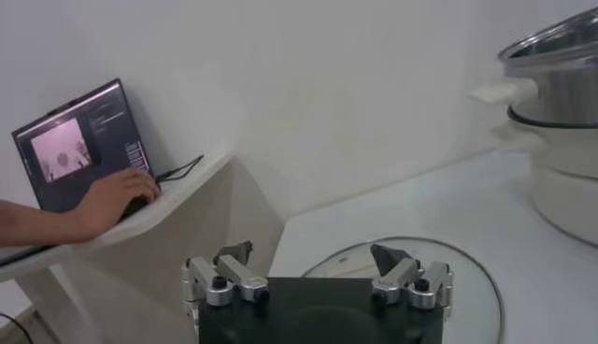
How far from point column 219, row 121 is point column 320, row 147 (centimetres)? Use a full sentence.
The distance separating point column 320, row 147 and point column 219, row 121 is roughly 23.3 cm.
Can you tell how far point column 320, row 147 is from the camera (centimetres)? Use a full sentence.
The z-distance from the camera to point column 320, row 147 is 67.6 cm.
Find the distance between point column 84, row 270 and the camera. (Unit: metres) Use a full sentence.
Seen from the camera, point column 84, row 270 lies at a depth of 0.861 m.
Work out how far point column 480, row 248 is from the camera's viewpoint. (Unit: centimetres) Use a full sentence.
The z-distance from the camera to point column 480, row 248 is 39.8 cm.
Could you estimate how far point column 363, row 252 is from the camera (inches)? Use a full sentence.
Along the camera's viewing axis, point column 363, row 252 is 18.7 in out.
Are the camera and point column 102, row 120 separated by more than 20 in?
Yes
